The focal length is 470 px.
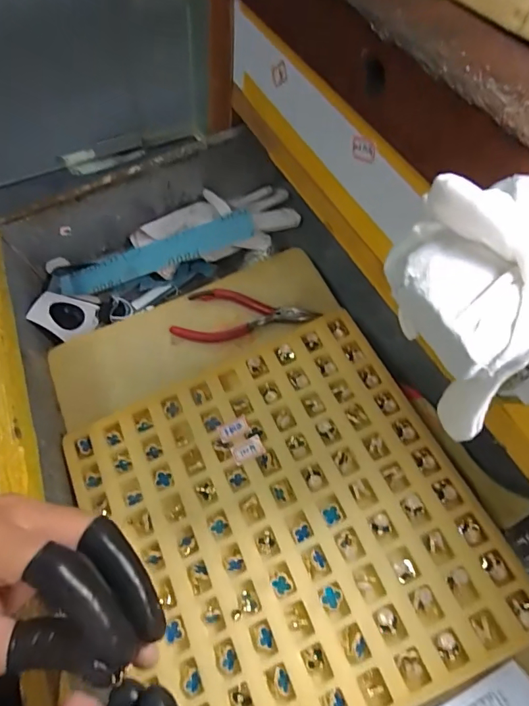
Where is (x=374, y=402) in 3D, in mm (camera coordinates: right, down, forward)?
(85, 38, 360)

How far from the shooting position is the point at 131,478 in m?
0.356

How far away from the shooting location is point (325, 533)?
31.9cm

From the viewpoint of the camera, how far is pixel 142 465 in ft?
1.180

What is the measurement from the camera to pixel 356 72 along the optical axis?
24.2cm

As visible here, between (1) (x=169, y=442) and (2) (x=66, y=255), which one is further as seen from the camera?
(2) (x=66, y=255)

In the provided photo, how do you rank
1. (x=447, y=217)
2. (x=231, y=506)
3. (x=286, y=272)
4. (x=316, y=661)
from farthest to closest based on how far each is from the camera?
1. (x=286, y=272)
2. (x=231, y=506)
3. (x=316, y=661)
4. (x=447, y=217)

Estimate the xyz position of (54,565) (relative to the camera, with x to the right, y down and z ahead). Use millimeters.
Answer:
(-93, 94, 207)

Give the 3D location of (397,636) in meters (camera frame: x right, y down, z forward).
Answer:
(0.081, 0.173, 0.285)

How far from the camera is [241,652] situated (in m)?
0.293

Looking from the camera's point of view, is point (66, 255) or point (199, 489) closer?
point (199, 489)

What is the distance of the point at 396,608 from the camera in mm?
292

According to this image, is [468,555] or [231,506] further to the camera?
[231,506]

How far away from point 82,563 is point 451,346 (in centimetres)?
18.6

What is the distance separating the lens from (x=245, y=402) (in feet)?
1.224

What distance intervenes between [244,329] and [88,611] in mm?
258

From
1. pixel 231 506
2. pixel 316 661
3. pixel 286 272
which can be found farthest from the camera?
pixel 286 272

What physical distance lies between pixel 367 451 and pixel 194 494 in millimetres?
131

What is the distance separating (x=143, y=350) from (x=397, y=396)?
227 mm

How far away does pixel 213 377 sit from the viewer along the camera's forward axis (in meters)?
0.389

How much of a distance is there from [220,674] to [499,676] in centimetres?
16.8

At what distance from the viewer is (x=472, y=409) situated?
0.192 m

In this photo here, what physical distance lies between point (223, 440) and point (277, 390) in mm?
58
